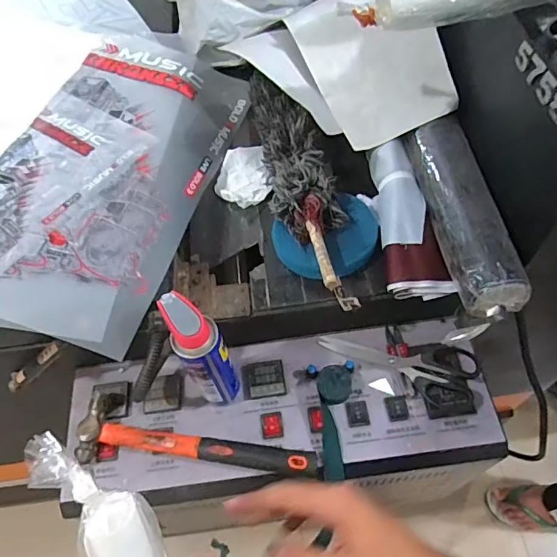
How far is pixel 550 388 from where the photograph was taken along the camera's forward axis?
1.531 meters

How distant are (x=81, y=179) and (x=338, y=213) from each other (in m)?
0.347

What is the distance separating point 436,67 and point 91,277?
22.04 inches

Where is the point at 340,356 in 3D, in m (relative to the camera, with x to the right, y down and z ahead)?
(0.085, 0.106, 0.645)

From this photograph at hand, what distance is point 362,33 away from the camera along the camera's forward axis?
0.707m

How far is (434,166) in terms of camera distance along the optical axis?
63.7 centimetres

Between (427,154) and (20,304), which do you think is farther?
(427,154)

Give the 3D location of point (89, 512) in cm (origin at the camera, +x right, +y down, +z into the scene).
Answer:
(-10.9, 13.5, 27.3)

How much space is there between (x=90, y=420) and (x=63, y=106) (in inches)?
18.31

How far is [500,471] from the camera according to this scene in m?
1.392

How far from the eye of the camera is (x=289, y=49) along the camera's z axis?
0.741 metres

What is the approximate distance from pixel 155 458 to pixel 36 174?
0.405 m

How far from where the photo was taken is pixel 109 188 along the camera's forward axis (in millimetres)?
635

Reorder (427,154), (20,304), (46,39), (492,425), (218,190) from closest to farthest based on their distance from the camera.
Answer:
(20,304) < (492,425) < (427,154) < (218,190) < (46,39)

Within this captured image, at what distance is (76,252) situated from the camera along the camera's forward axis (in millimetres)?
574

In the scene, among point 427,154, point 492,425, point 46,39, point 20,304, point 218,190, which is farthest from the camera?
point 46,39

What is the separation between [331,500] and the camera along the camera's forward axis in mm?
364

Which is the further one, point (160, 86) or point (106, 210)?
point (160, 86)

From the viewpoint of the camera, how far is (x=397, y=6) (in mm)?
490

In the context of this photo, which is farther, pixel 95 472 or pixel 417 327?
pixel 417 327

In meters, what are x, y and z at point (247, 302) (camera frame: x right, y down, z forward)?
(-0.040, 0.031, 0.611)

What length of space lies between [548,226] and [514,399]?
2.862 ft

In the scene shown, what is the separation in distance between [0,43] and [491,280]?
864 mm
